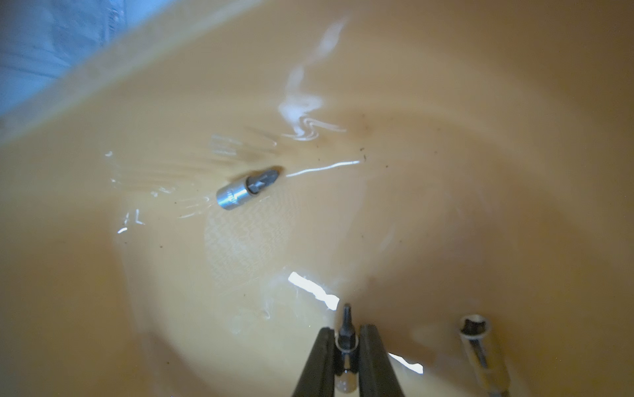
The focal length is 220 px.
Between the point at (432, 126) and the point at (374, 307), what's closest to the camera?
=> Pretty sure it's the point at (432, 126).
how far the point at (339, 280) from the point at (481, 269)
Answer in inches.
=> Estimated: 2.2 inches.
What depth would a depth sensor at the camera report for the point at (374, 224) in inches?
=> Roughly 3.6 inches.
Tell me the distance from the camera to the point at (263, 232). Answer in inches.
=> 4.3 inches from the camera.
Measure the point at (374, 224) to the point at (374, 307), straight line. Answer in inches.
=> Around 1.4 inches.
Estimate the real-world distance between the point at (302, 321) and the point at (263, 232). Answer in inches.
=> Around 1.8 inches.
What's the range from the camera to the point at (302, 321) in inches?
=> Looks like 4.4 inches.
Report the depth value at the point at (481, 269). Answer in inches.
=> 3.2 inches, roughly.
